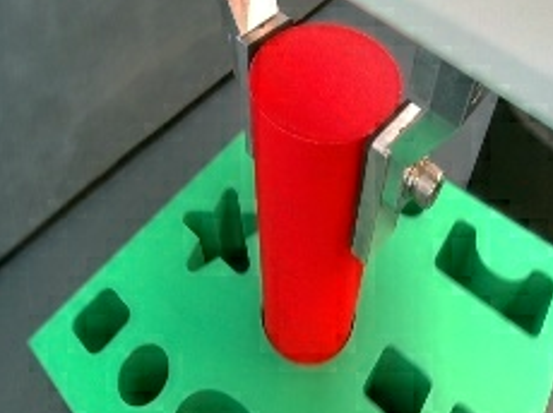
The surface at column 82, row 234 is 0.00 m above the table.
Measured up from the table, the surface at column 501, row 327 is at 0.05 m.
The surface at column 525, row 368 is 0.05 m above the table.
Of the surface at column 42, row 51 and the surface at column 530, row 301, the surface at column 42, row 51 is higher.
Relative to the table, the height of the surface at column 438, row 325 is 0.05 m.
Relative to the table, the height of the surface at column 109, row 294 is 0.04 m.
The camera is 0.22 m above the table.
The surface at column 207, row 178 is 0.05 m above the table.
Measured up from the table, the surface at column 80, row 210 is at 0.00 m.
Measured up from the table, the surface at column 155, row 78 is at 0.03 m.
